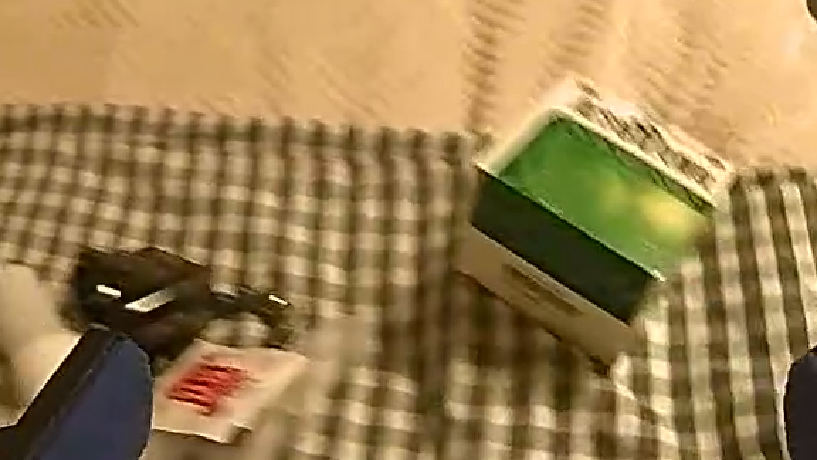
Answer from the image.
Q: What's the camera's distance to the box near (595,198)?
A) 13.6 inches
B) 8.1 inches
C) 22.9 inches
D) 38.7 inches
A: A
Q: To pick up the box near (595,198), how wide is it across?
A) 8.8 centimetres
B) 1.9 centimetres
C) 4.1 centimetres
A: A
